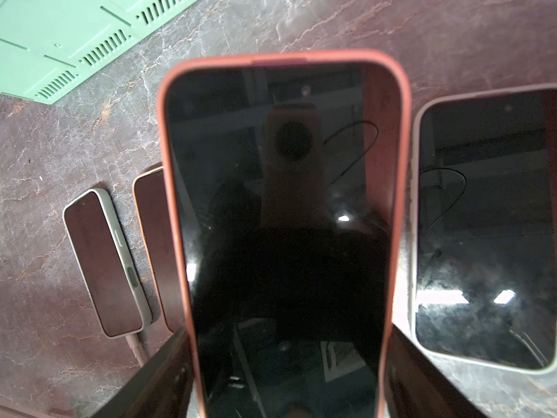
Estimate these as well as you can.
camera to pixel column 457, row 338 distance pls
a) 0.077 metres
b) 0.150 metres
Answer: b)
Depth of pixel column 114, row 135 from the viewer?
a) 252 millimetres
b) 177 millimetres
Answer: a)
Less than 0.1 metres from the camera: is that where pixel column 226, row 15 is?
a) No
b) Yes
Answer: a)
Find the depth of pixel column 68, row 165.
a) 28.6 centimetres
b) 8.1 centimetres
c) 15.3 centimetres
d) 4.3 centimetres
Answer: a)
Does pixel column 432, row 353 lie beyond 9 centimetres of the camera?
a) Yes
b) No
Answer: a)
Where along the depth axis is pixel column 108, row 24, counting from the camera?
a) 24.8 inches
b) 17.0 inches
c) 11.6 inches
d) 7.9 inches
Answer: d)
